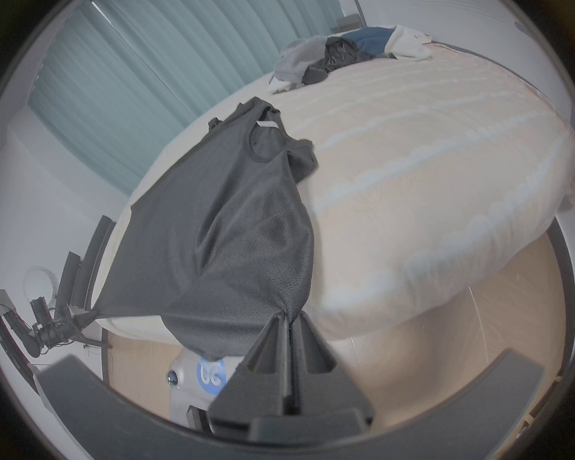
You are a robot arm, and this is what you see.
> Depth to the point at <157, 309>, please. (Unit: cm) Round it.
It's roughly 16 centimetres from the lens.
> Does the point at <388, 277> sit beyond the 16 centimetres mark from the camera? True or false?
false
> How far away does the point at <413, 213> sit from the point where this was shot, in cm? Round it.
Roughly 9 centimetres.
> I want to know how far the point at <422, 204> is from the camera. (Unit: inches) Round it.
I'd say 4 inches.
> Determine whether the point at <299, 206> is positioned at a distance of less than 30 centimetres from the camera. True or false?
true
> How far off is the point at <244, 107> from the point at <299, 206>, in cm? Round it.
The distance is about 39 centimetres.
